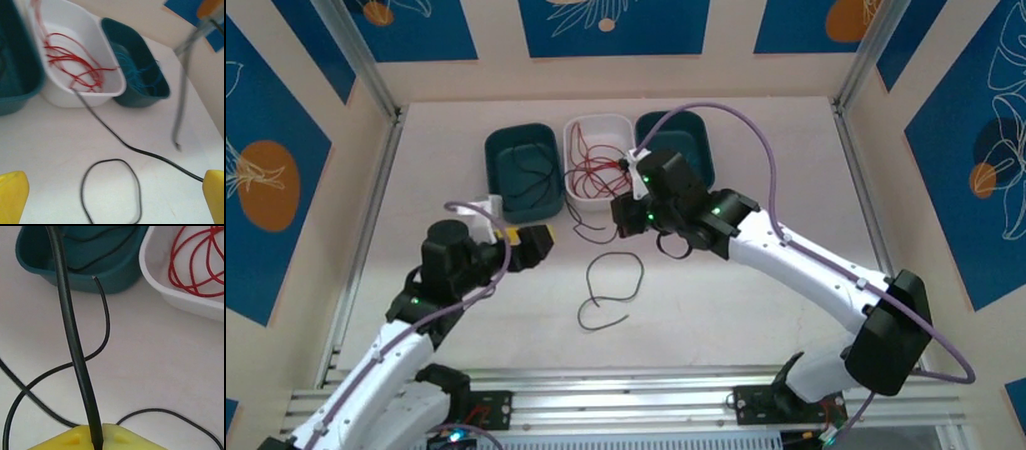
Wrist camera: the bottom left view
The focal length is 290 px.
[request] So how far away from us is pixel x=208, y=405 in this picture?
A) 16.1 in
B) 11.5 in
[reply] B
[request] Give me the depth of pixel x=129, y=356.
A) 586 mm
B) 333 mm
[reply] B
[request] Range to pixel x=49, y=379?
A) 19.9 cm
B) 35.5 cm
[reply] B
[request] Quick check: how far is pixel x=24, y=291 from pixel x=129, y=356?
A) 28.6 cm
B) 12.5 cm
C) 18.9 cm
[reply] C
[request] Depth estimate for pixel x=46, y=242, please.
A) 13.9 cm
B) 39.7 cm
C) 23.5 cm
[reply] B
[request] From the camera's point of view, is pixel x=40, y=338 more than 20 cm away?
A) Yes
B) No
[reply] A
